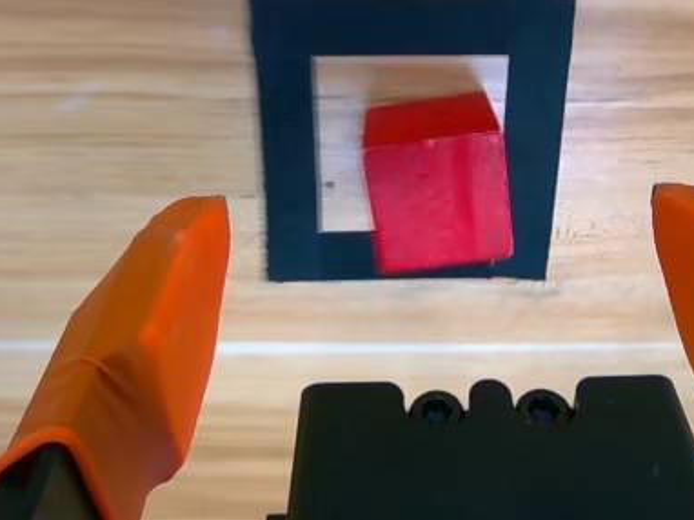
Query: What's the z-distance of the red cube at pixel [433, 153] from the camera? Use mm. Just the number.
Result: 199
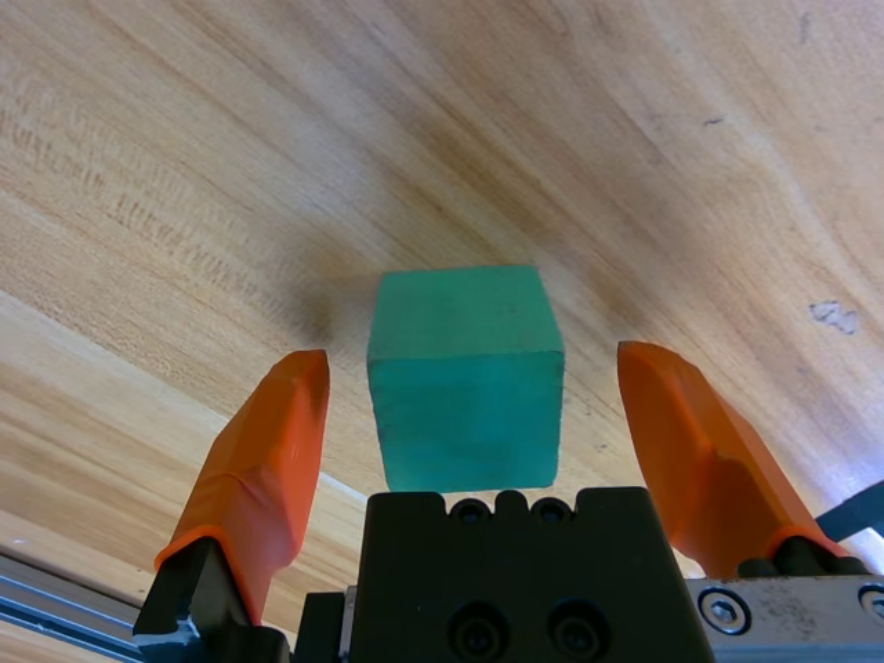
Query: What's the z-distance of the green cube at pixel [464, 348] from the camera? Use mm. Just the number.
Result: 112
